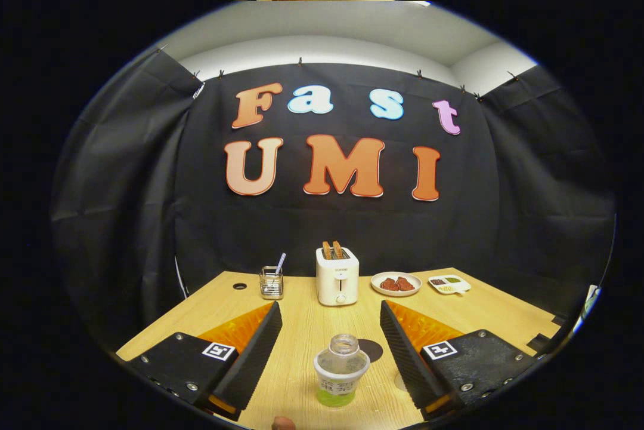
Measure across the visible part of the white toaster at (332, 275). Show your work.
Real span ≈ 11.3 cm
Edges: (317, 276), (358, 275)
Apparent span = √((358 - 317)² + (276 - 275)²) = 41 px
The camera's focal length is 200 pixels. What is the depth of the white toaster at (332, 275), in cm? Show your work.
Distance = focal length · real span / apparent span = 200 · 11.3 / 41 = 55.1 cm
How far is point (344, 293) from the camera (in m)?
0.51
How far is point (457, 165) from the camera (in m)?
0.85
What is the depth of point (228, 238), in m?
0.80
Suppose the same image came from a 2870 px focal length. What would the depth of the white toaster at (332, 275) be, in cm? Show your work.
Distance = focal length · real span / apparent span = 2870 · 11.3 / 41 = 791.0 cm
